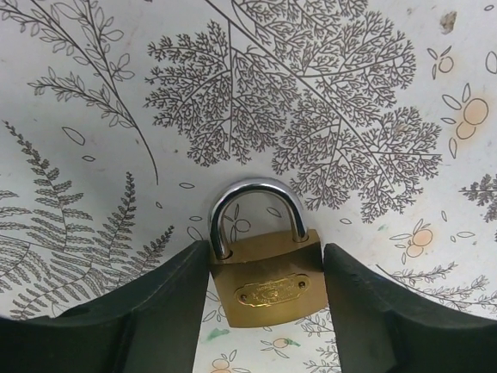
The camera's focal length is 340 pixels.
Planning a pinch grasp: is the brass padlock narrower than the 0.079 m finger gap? Yes.
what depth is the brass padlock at It's 0.144 m away.
